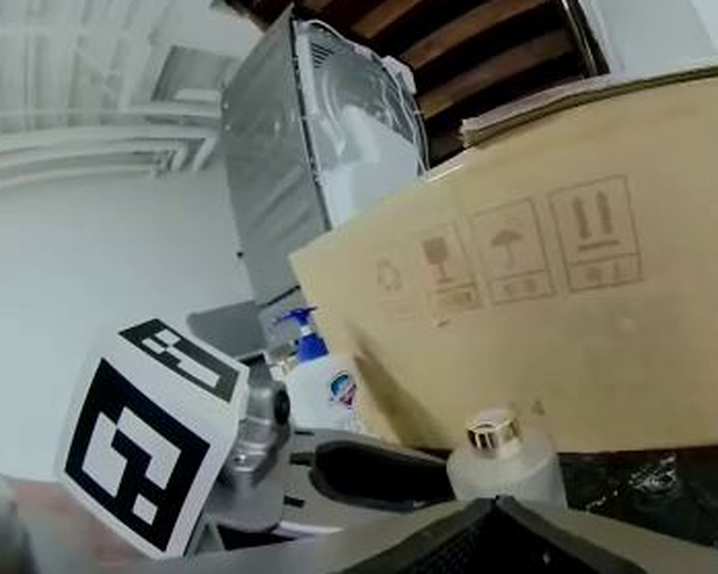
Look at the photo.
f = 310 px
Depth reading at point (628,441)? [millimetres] 162mm
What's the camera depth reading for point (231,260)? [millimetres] 2652mm
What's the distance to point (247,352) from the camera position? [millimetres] 2320mm
